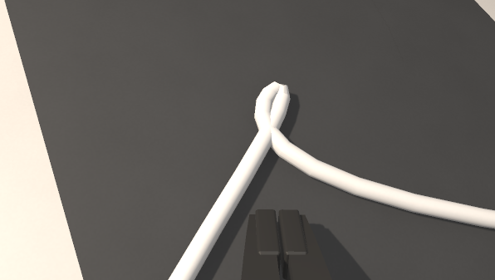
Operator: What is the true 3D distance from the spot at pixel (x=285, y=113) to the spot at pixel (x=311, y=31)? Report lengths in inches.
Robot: approximately 1.8 inches
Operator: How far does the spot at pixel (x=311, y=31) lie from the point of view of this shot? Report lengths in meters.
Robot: approximately 0.146 meters
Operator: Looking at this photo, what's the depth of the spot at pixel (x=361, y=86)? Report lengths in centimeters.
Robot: approximately 13.7 centimeters
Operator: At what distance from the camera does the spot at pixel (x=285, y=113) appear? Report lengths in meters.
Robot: approximately 0.121 meters
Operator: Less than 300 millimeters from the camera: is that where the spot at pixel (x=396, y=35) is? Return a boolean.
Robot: true
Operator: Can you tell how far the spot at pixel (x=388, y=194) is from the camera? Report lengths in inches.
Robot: approximately 4.4 inches
